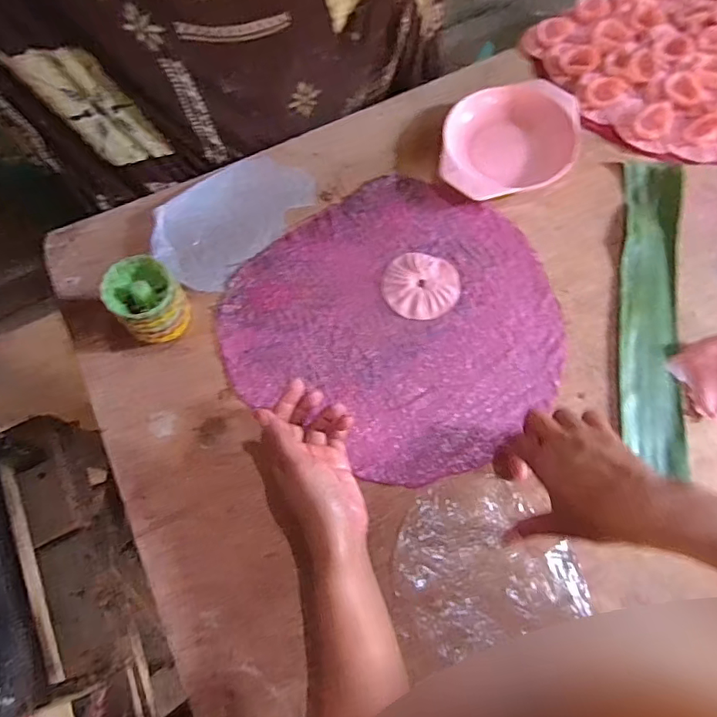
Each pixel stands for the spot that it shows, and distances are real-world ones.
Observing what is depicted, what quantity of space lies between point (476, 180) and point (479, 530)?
0.38 metres

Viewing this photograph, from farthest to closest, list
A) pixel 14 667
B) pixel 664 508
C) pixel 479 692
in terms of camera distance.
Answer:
pixel 14 667
pixel 479 692
pixel 664 508

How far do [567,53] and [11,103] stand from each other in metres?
0.63

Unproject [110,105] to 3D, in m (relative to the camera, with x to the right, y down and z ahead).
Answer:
(-0.244, -0.249, 0.517)

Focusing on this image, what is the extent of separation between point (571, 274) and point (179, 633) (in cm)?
51.0

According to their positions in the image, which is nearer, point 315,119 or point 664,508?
point 664,508

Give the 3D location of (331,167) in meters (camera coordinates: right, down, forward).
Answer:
(-0.032, -0.227, 0.626)

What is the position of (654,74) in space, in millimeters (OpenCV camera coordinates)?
(363, -348, 644)

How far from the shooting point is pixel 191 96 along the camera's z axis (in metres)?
0.55

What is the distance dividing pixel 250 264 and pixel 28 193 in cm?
33.7

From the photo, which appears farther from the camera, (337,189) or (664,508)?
(337,189)

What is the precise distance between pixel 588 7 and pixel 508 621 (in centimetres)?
74.5

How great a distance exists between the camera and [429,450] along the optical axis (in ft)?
1.61

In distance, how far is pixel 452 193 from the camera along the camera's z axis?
60.2 centimetres

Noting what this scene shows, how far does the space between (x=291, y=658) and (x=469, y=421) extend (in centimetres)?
25.6

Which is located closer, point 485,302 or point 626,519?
point 626,519

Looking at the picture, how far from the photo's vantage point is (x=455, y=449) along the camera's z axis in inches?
19.40

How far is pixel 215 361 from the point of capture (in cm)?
53.0

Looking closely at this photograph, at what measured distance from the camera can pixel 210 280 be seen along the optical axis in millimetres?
564

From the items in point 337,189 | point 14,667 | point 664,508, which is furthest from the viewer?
point 337,189

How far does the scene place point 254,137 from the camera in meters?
0.64

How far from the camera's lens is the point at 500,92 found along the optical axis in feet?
2.03

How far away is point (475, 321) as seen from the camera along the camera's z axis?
547 millimetres
